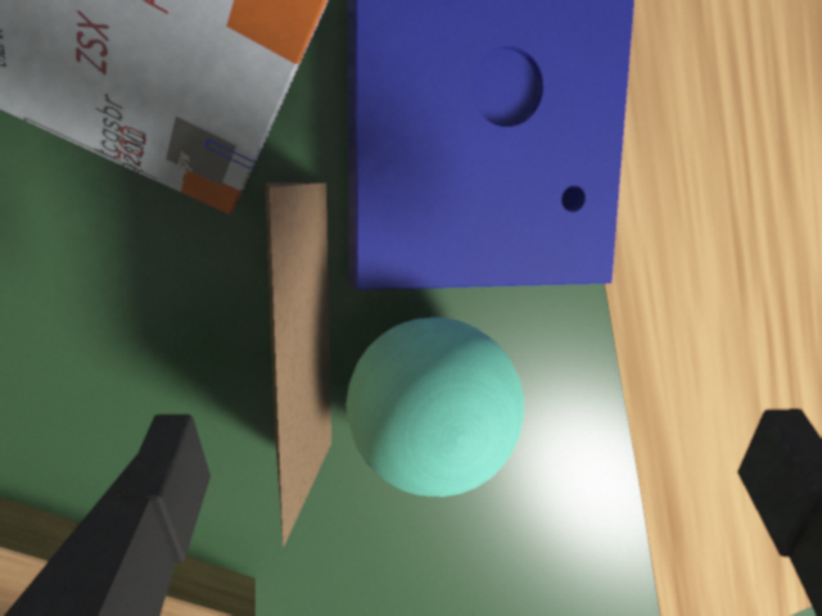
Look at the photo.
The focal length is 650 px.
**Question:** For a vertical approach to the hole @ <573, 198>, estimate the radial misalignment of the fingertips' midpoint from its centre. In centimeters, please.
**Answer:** 6 cm

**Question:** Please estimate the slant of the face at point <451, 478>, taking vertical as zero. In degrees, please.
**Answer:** 62 degrees

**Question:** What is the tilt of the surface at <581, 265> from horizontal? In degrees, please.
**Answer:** 0 degrees

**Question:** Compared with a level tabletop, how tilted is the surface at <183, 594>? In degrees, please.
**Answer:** 89 degrees

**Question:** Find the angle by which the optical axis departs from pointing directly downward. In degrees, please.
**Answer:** 18 degrees

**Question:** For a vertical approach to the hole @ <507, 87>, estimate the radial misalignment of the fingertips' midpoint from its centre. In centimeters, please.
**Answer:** 7 cm

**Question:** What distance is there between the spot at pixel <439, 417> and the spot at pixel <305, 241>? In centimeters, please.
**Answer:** 5 cm

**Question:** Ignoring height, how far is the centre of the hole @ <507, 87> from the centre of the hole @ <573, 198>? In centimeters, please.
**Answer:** 3 cm

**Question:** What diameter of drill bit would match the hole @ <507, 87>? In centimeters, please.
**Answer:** 2 cm

